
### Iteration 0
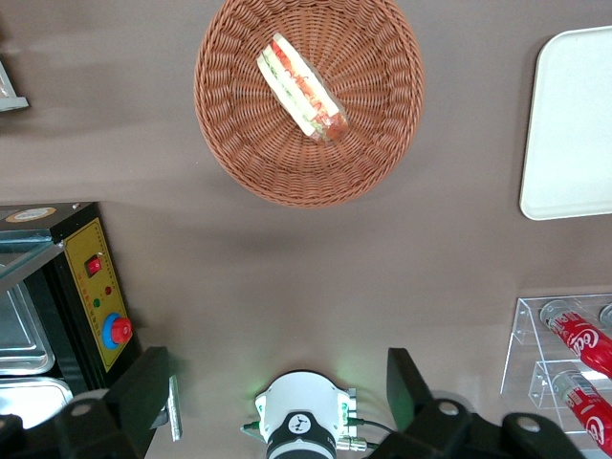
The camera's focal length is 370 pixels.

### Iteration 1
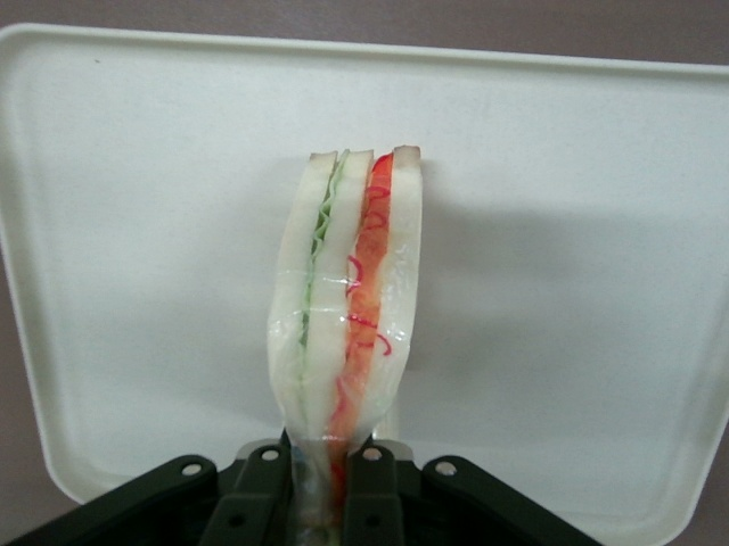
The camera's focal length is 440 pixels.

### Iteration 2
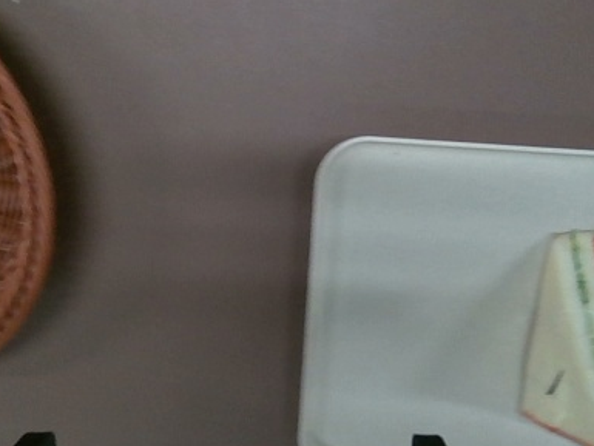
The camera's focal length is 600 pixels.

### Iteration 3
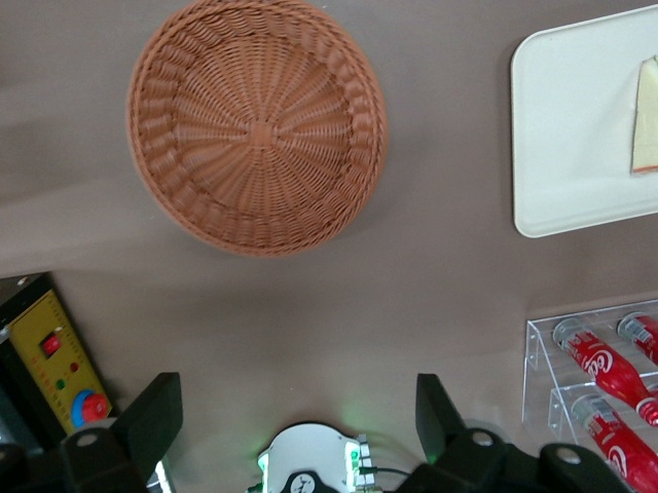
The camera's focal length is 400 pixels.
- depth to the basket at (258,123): 48.3 cm
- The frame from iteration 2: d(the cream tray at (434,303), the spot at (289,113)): 17.0 cm
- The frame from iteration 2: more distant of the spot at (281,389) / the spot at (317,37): the spot at (281,389)
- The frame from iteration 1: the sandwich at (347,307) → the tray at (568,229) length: 13.9 cm
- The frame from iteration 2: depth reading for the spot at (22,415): 47.8 cm
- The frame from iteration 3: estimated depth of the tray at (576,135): 52.0 cm
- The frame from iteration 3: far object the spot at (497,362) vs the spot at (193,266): the spot at (497,362)
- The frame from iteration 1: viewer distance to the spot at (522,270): 22.2 cm
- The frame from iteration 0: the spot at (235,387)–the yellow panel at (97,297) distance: 32.6 cm
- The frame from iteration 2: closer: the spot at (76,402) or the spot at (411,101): the spot at (411,101)
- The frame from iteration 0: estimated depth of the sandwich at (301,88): 42.6 cm
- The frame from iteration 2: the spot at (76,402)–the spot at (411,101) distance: 34.6 cm
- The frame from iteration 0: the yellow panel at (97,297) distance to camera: 56.8 cm
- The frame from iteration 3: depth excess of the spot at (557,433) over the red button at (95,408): 12.5 cm
